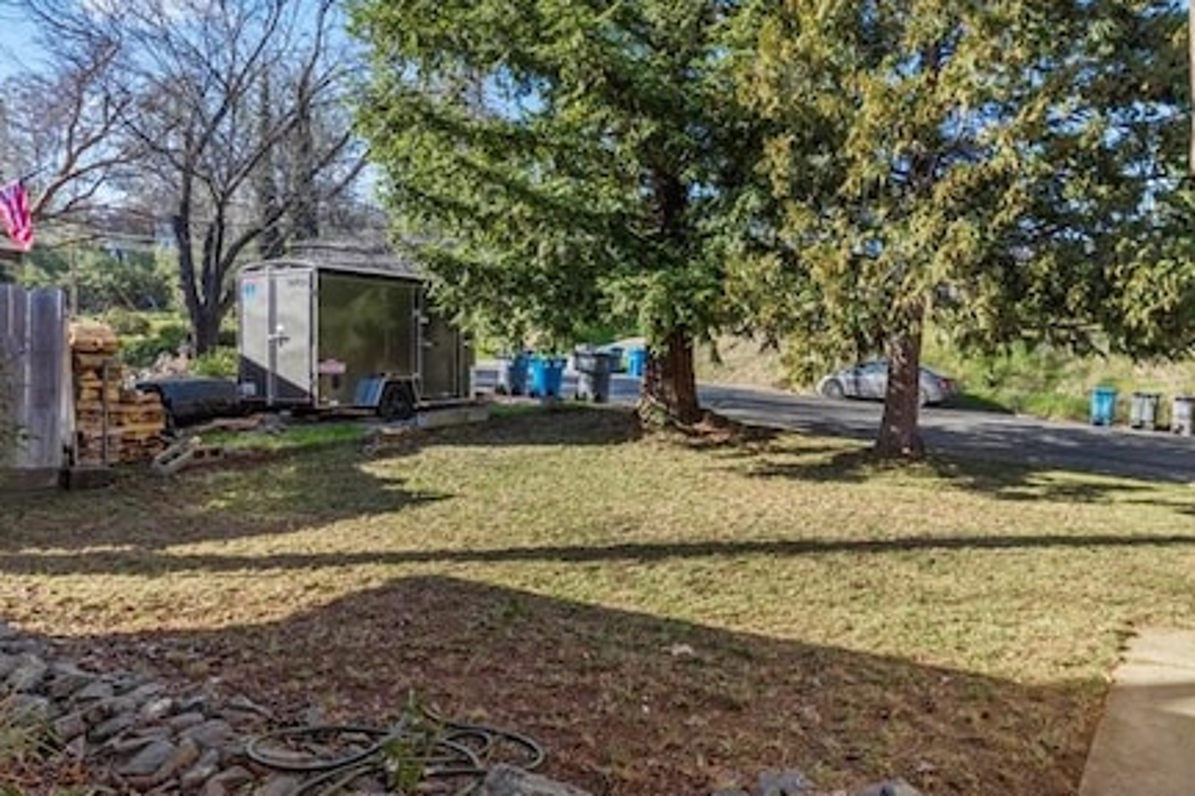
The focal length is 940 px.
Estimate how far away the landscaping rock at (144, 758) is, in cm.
267.0
